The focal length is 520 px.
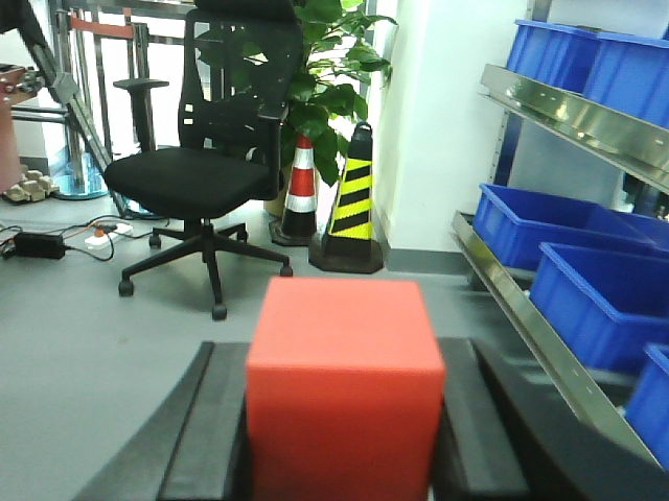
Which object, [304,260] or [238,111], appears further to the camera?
[304,260]

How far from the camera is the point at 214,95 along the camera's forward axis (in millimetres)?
2053

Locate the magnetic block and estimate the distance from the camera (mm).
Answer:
[345, 381], 80 mm

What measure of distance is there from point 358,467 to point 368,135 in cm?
202.9

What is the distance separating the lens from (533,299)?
1.43 meters

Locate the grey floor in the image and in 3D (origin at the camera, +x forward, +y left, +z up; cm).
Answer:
[125,344], at (164.5, 66.3, -35.8)

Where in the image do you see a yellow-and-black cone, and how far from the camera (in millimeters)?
(353,198), 2151 millimeters

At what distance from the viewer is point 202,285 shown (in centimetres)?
200.9

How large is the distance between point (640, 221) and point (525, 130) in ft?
1.71

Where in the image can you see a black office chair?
(199, 172)

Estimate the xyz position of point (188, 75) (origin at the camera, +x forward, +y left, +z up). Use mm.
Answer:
(2020, 570, 610)

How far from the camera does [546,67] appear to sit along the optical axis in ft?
4.67

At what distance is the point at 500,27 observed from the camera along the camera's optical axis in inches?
72.66

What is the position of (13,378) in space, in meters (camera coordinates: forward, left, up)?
(1.471, 0.911, -0.415)

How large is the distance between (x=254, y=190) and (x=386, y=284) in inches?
68.13

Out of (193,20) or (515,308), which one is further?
(193,20)

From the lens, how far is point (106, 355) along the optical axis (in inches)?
62.83

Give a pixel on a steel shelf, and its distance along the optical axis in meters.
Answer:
[570,110], 1.256 meters

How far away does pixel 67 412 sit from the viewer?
137.1cm

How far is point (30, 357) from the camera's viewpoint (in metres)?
1.56

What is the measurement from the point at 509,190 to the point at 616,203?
58.8 cm

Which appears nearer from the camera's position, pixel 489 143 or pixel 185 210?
pixel 185 210
